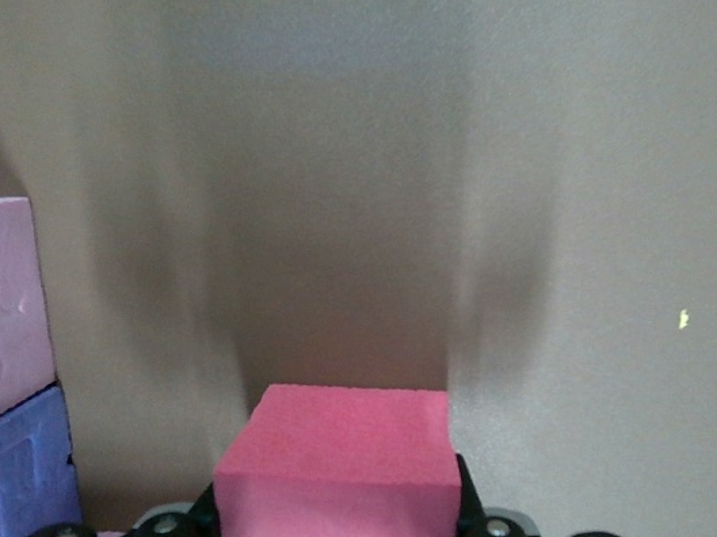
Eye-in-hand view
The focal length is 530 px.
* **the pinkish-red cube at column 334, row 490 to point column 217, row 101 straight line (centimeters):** 11.5
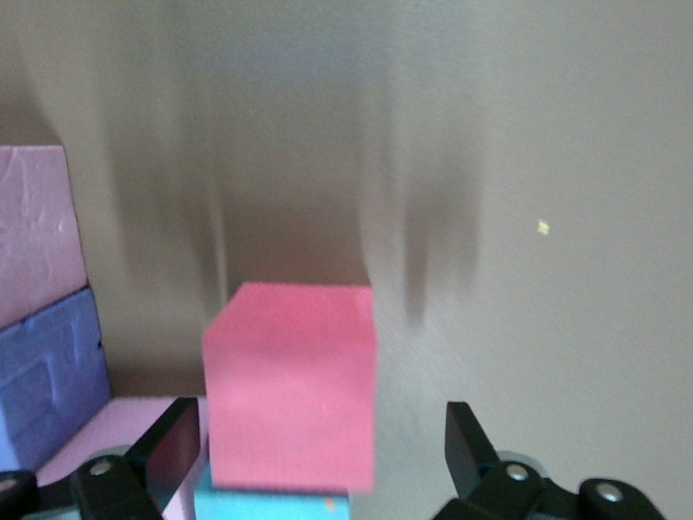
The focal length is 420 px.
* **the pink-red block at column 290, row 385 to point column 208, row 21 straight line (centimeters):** 14.2
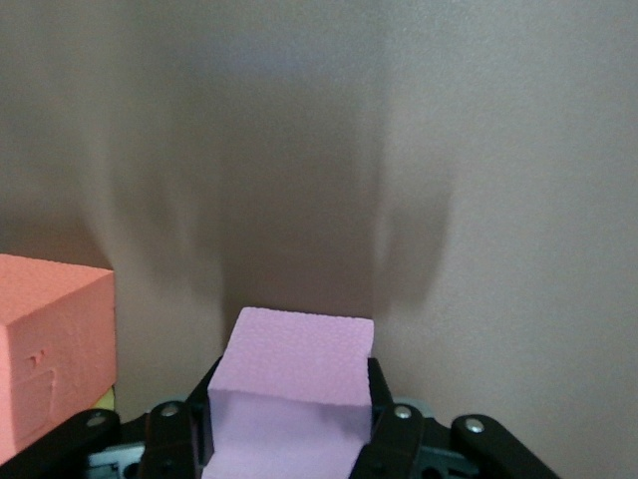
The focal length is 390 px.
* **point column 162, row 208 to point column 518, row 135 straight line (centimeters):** 15.1
